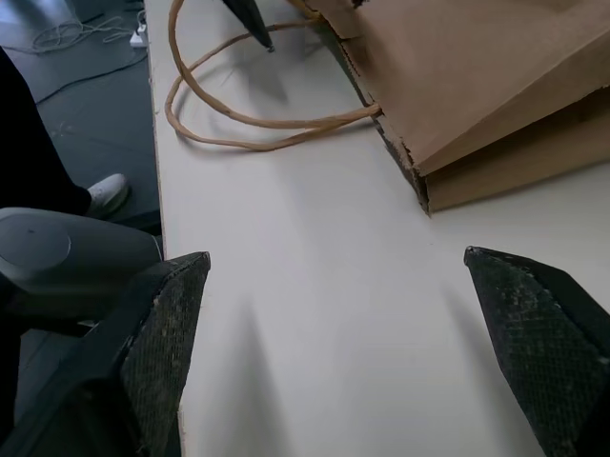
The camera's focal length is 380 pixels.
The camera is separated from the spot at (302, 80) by 21.8 centimeters.
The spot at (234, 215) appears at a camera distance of 17.0 centimeters.
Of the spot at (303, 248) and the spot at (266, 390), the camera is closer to the spot at (266, 390).
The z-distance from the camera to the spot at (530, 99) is 12.2 centimeters.
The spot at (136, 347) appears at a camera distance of 6.1 centimeters.
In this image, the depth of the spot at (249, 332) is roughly 13.9 centimeters.
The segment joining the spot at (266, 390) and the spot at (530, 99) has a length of 13.1 centimeters.
